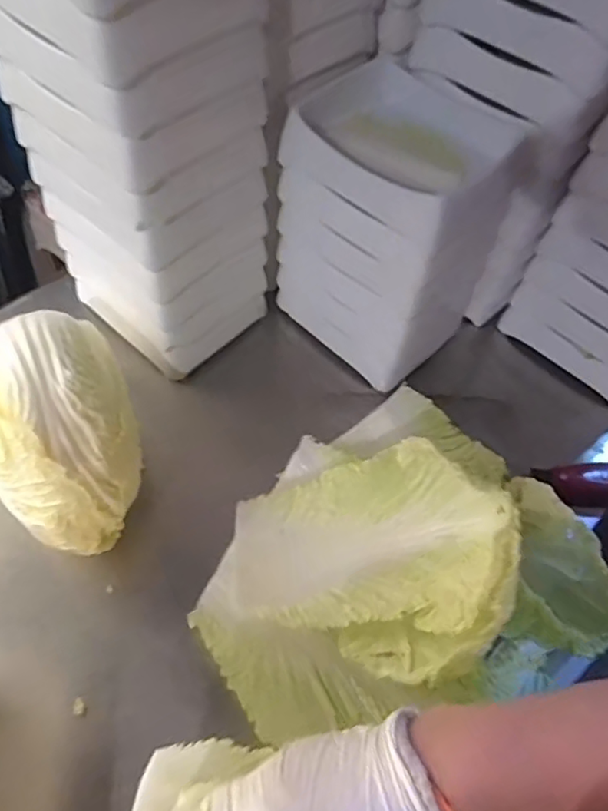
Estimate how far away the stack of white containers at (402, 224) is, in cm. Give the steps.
Edges: (432, 81), (319, 342)
Physical span ≈ 25.6 cm
Apparent span = √((432 − 319)² + (342 − 81)²) = 284 px
Focal length ≈ 590 px
Distance = focal length × physical span / apparent span = 590 × 25.6 / 284 = 53.2 cm
